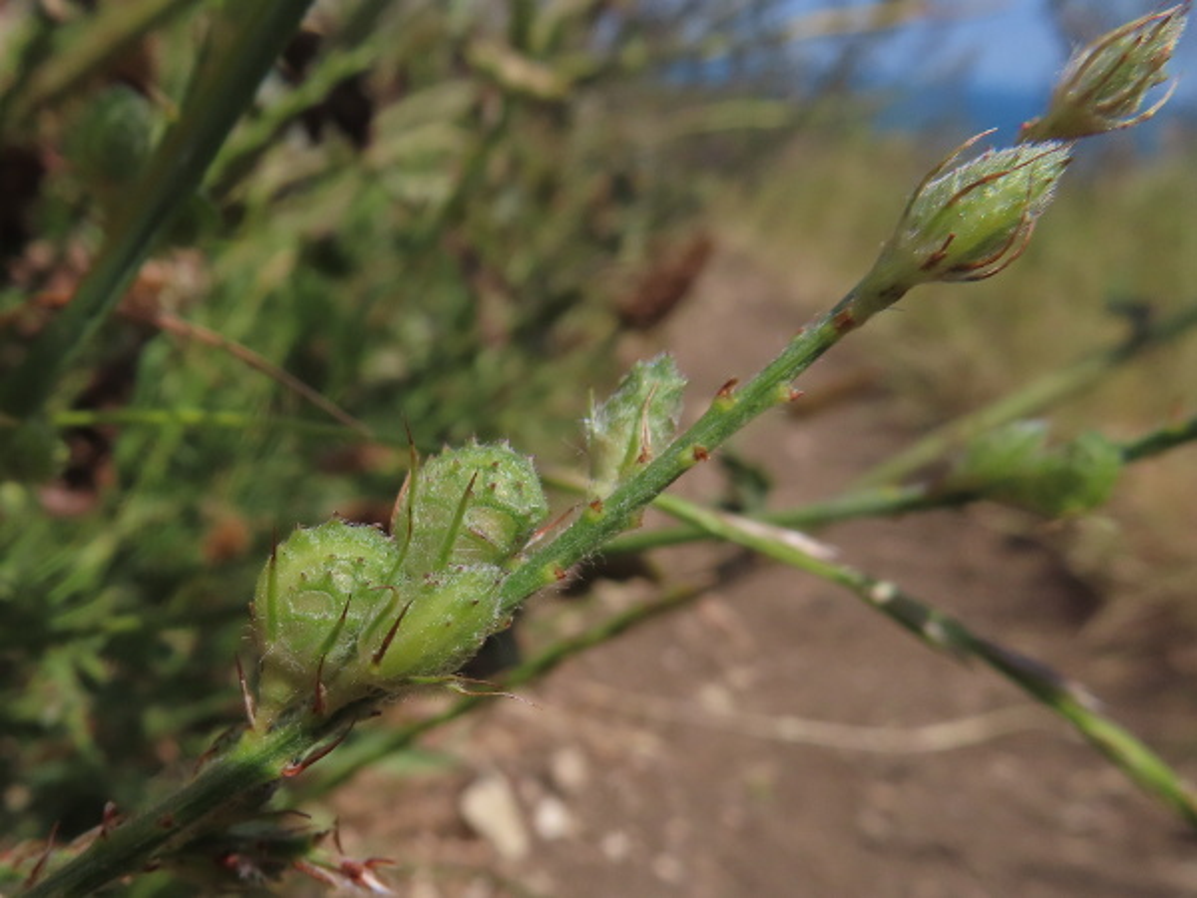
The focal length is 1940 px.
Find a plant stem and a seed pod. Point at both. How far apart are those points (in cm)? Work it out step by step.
Plant stem: pixel (689, 448), depth ≈ 5.5 cm
Seed pod: pixel (320, 613), depth ≈ 5.3 cm
Difference across the image ≈ 1.1 cm
Depth difference = 5.5 − 5.3 = 0.2 cm
Straight-line distance = √(difference across the image² + depth difference²) = √(1.1² + 0.2²) = 1.1 cm
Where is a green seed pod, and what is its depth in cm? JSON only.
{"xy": [966, 218], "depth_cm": 5.8}
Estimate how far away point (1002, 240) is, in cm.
5.7
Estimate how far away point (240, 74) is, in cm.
6.7
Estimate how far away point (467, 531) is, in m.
0.055
